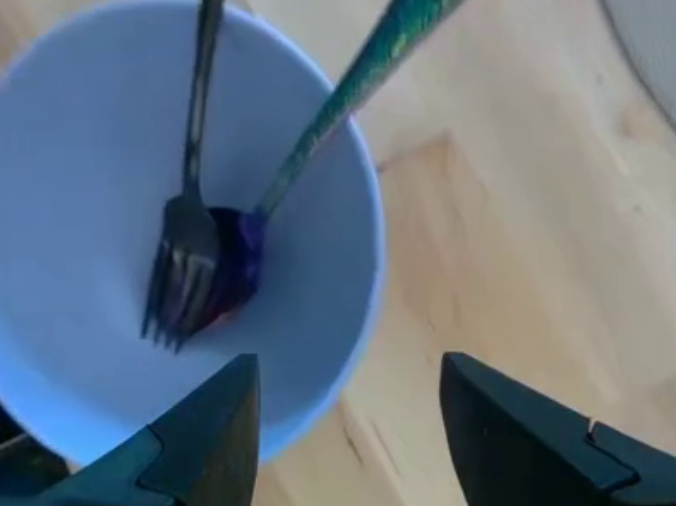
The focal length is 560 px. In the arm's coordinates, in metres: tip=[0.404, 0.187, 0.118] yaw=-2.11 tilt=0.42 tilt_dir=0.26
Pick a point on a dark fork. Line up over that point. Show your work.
Dark fork: at (187, 240)
Going straight down, the gripper lands at: (429, 313)
Gap right in the picture ≈ -0.089 m
Gap up in the picture ≈ 0.030 m
Picture right, in the arm's axes = (cos(yaw), sin(yaw)) = (cos(-2.11), sin(-2.11)) = (-0.513, -0.858)
Picture up, in the arm's axes = (-sin(yaw), cos(yaw)) = (0.858, -0.513)
Move = gap right · picture right + gap up · picture up = -0.089 · (-0.513, -0.858) + 0.030 · (0.858, -0.513) = (0.071, 0.061) m
Target = tip + move = (0.404, 0.187) + (0.071, 0.061) = (0.475, 0.248) m
Distance to move = √(0.071² + 0.061²) = 0.094 m
Already lined up (within 0.02 m)? 0.094 ≥ 0.02, so no
